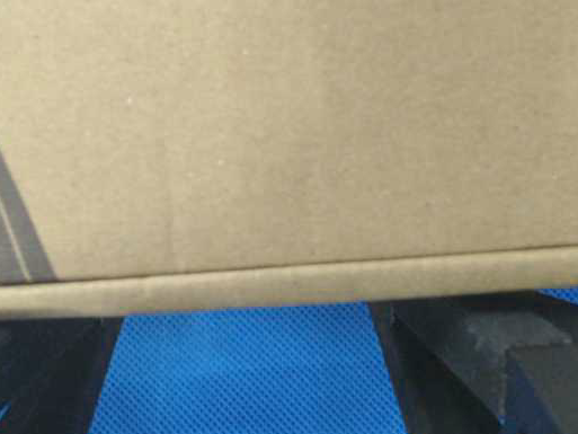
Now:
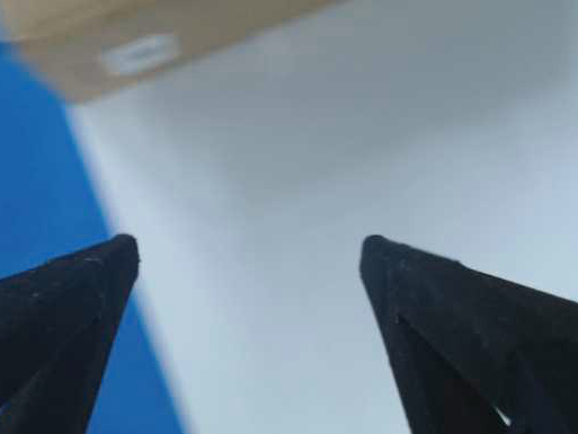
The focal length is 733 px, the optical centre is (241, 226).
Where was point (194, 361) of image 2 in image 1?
out of view
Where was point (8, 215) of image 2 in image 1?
out of view
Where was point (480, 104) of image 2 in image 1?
out of view
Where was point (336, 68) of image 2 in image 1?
out of view
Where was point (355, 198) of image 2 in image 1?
out of view
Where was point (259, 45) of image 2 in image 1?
out of view
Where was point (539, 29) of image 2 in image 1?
out of view
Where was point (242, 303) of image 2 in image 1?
out of view
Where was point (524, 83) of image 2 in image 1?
out of view
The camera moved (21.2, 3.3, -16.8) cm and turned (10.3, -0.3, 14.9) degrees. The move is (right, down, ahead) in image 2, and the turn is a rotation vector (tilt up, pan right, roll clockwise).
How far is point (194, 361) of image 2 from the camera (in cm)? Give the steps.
In image 1: out of view, so can't triangulate
Depth ≈ 33.7 cm
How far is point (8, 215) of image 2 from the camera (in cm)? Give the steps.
In image 1: out of view, so can't triangulate
Depth ≈ 33.7 cm
